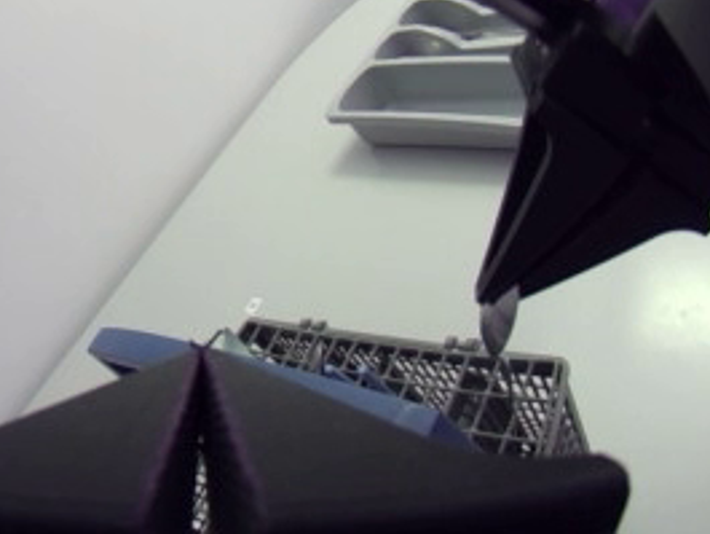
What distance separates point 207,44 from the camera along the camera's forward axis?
0.832 m

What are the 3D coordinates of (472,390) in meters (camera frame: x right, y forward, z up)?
(0.057, 0.281, -0.058)

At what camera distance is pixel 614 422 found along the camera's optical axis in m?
0.348

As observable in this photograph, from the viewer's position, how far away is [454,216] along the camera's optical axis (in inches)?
21.05

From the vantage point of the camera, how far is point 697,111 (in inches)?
5.56

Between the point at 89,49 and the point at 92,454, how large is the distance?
778 mm

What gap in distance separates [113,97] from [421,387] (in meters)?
0.626

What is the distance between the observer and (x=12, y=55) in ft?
2.046

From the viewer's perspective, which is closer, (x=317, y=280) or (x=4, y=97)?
(x=317, y=280)

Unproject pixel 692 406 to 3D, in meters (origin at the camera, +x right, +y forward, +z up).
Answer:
(0.211, 0.324, -0.087)

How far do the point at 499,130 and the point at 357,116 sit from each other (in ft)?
0.535

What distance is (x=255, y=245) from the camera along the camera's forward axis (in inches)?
25.97

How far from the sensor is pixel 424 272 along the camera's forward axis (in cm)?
51.2

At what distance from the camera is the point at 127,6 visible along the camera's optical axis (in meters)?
0.727

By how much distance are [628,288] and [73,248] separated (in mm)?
644

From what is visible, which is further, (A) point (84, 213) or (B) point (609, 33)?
(A) point (84, 213)

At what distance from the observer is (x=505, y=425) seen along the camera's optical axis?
0.269 metres

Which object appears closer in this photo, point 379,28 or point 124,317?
point 124,317

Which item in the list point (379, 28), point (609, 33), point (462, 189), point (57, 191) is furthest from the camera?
point (379, 28)

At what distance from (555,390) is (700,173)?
0.446 feet

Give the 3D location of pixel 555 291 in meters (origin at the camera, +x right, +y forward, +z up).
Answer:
(0.149, 0.431, -0.020)

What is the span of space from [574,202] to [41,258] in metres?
0.698

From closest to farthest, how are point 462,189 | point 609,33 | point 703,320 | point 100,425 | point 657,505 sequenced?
point 100,425 < point 609,33 < point 657,505 < point 703,320 < point 462,189
